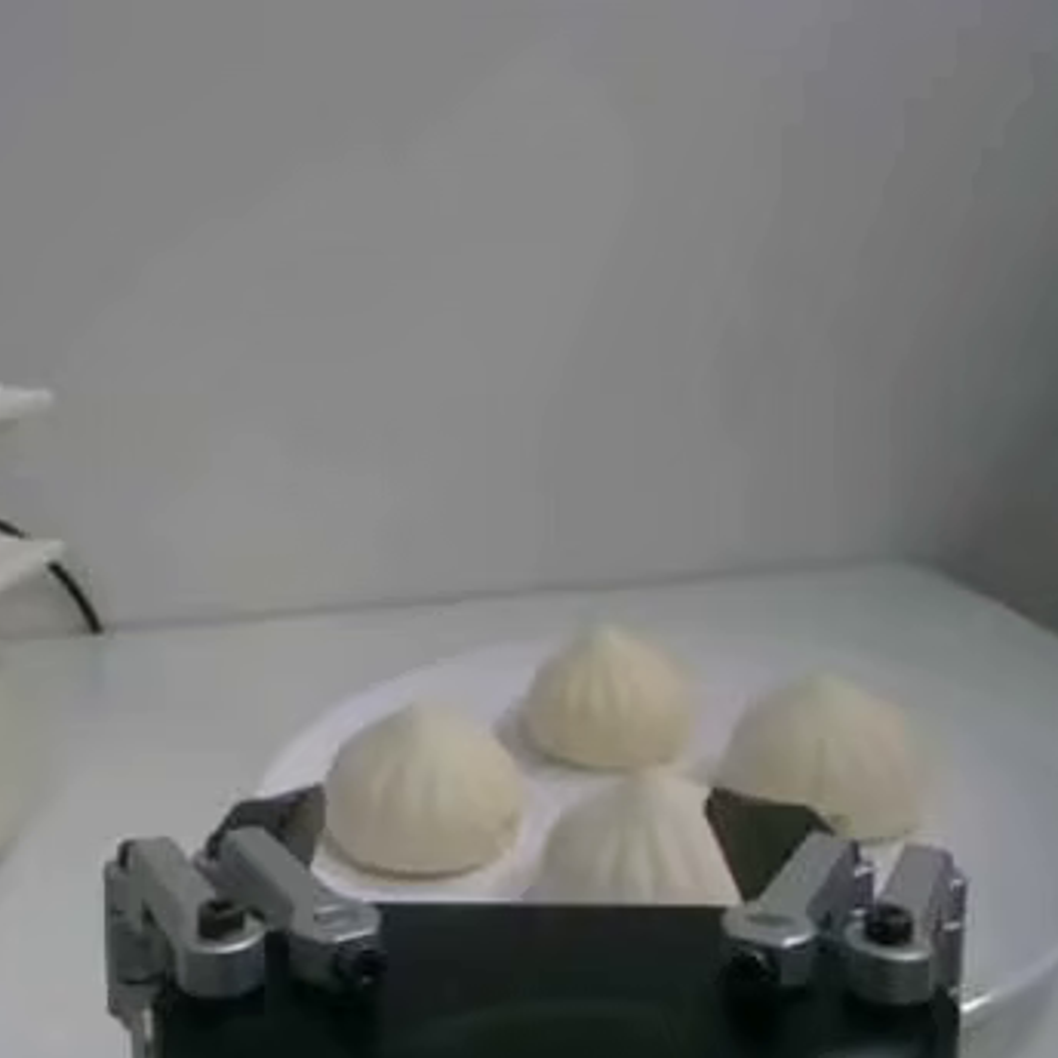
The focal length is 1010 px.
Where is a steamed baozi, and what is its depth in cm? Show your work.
Location: (422, 782)
Endpoints: (424, 705), (424, 875)
Apparent size = 875 - 705 = 170 px
Real size ≈ 6.1 cm
Depth = focal length × real size / apparent size = 1010 × 6.1 / 170 = 36.2 cm
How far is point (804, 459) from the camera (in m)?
0.72
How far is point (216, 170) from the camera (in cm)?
63.7
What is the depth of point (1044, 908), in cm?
31.9
